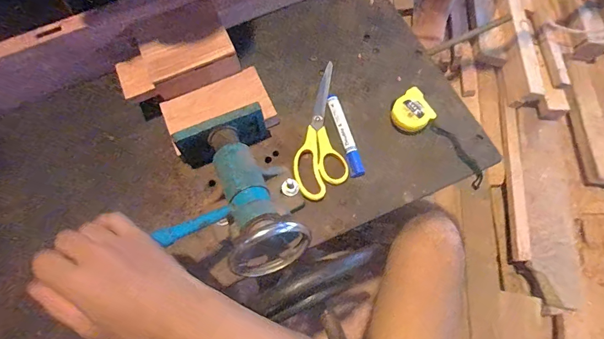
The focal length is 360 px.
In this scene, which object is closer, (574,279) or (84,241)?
(84,241)

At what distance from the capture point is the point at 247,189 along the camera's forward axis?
0.419m

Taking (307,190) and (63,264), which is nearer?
(63,264)

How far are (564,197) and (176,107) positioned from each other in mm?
1138

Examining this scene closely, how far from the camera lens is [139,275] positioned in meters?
0.313

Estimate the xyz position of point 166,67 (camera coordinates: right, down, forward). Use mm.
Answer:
(-192, -144, 507)

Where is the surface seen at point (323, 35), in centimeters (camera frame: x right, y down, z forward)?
(3.7, -23.3, 62.3)

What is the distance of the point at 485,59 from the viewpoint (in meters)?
1.249

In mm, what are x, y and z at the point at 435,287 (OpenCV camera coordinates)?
(170, 151, 459)

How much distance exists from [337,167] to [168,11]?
0.350 metres

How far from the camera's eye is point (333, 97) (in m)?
0.561

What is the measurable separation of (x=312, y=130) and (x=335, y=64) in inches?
5.20

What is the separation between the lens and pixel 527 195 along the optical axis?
105.9 centimetres

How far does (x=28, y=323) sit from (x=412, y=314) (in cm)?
49.0

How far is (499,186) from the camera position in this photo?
1.090 metres

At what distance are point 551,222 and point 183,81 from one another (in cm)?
107.2

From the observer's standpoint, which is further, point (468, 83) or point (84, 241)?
point (468, 83)

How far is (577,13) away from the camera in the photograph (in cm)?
120.5

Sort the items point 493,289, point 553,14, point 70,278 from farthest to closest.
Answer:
point 553,14, point 493,289, point 70,278

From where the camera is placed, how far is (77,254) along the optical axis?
0.294 metres

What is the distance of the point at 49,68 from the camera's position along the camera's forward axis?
552 mm

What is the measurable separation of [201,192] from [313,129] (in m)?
0.192

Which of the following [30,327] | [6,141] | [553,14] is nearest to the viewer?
[30,327]
